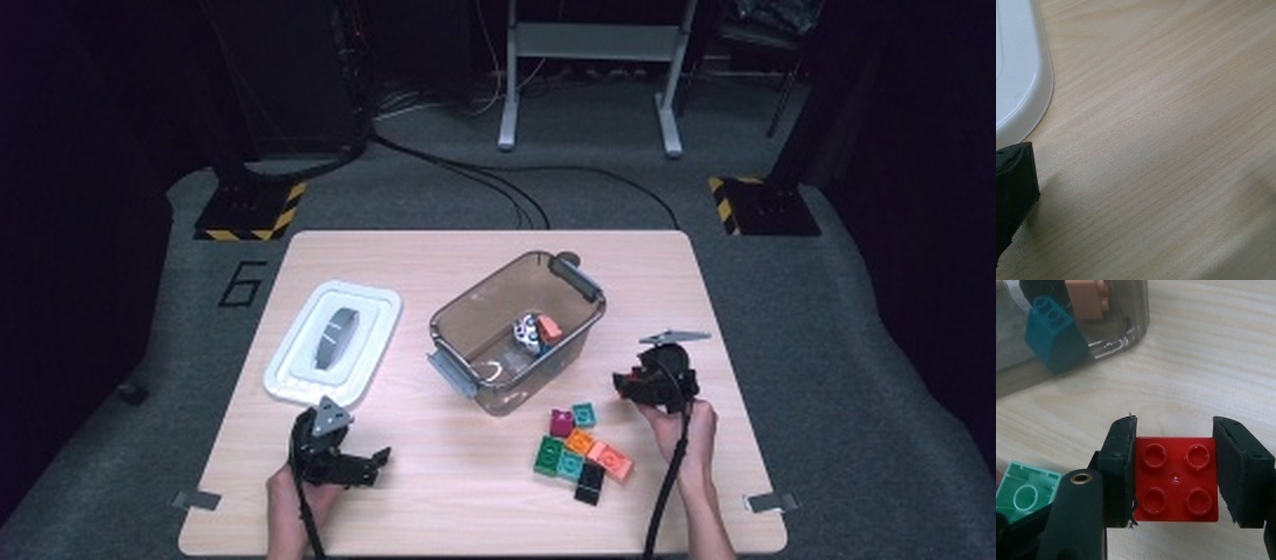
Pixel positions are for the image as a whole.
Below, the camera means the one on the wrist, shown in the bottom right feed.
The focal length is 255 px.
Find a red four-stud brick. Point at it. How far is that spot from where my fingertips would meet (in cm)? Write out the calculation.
Where the fingertips would meet: pixel (1173, 434), depth ≈ 11.2 cm
Red four-stud brick: pixel (1174, 479), depth ≈ 9.1 cm
Forward = object depth − fingertip depth = 9.1 − 11.2 = -2.1 cm
Right of the fingertips ≈ -0.1 cm
Down from the fingertips ≈ 1.5 cm
Total distance = √(forward² + right² + down²) = √((-2.1)² + (-0.1)² + 1.5²) = 2.6 cm
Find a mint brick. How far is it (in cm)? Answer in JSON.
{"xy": [1025, 496], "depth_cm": 13.3}
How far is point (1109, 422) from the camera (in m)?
0.164
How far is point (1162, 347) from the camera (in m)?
0.182
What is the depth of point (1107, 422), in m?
0.164
